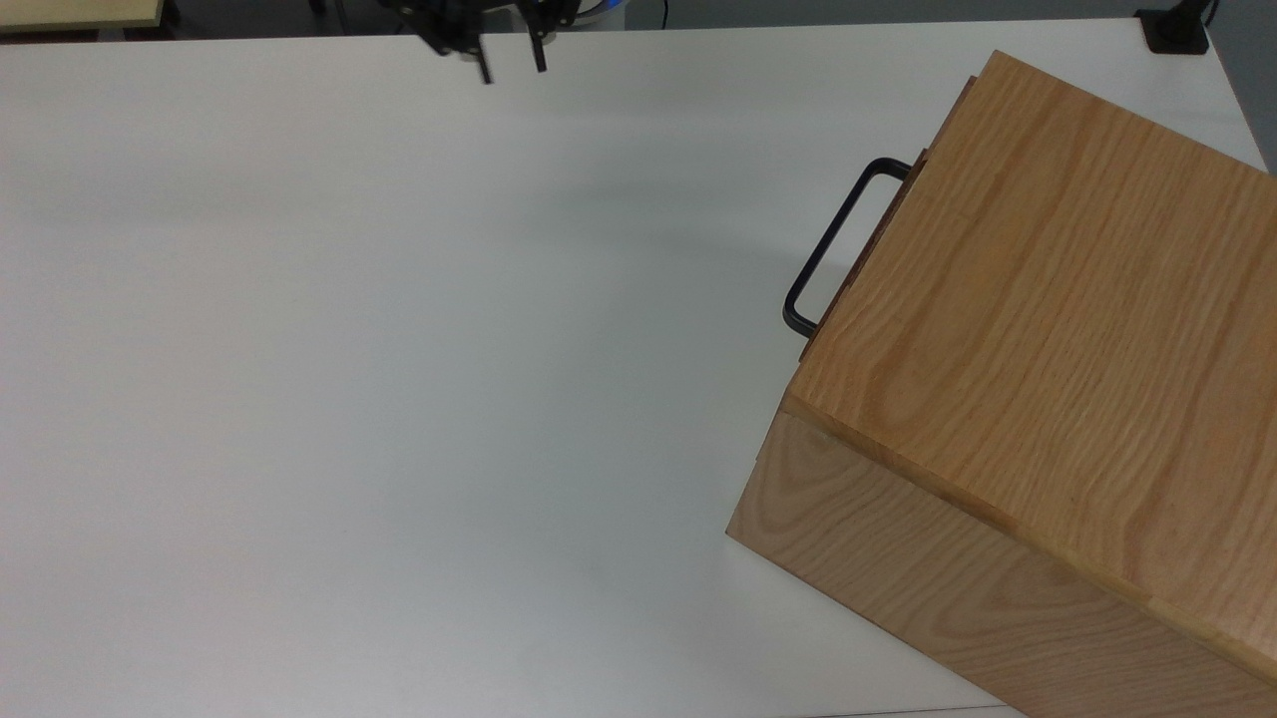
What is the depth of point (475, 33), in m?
0.620
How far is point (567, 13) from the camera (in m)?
0.632
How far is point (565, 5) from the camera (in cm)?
62.4
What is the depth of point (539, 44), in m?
0.654
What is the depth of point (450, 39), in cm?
63.0
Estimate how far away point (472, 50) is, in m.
0.638
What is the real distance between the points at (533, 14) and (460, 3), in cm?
5.0
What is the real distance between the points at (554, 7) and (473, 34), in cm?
6.2
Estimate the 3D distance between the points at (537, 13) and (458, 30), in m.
0.061
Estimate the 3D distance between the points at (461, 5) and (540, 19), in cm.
5.8
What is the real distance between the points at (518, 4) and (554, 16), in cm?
4.0
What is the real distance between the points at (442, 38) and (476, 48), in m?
0.027
